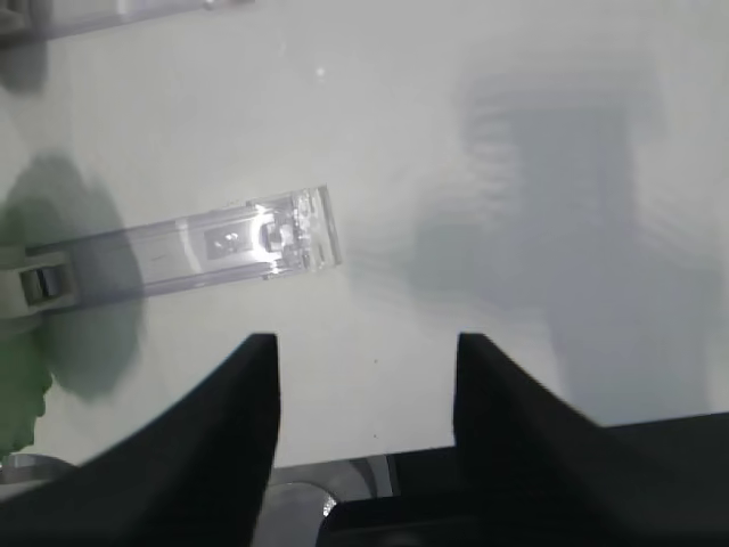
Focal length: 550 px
**Question:** What depth would a depth sensor at the camera report for the point at column 607, row 27? I need it in centimeters. Number only.
**Answer:** 24.1

**Question:** What depth would a depth sensor at the camera report for the point at column 229, row 50? I need it in centimeters. Number only.
**Answer:** 25.5

**Question:** What depth would a depth sensor at the camera report for the point at column 566, row 398? I need it in centimeters. Number only.
**Answer:** 26.6

**Question:** What depth would a depth sensor at the camera report for the point at column 510, row 342? I need it in centimeters. Number only.
**Answer:** 26.4

